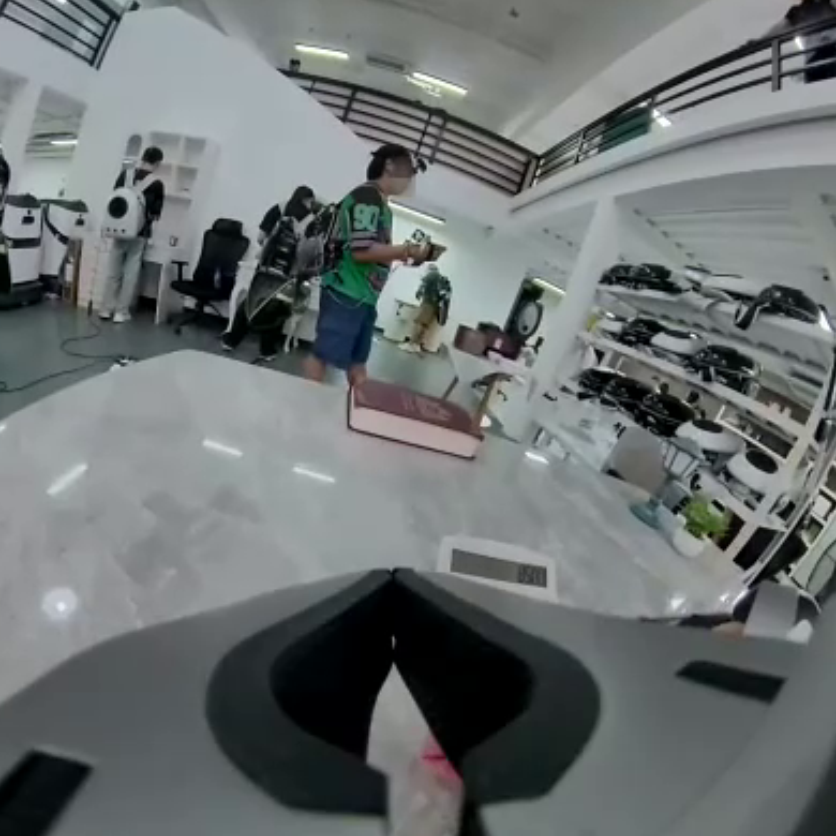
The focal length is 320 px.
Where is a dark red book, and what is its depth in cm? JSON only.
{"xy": [419, 419], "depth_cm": 49.9}
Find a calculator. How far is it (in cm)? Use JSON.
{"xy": [504, 569], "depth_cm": 25.5}
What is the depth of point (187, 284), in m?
2.706
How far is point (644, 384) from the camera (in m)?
1.908
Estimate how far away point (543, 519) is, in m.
0.427
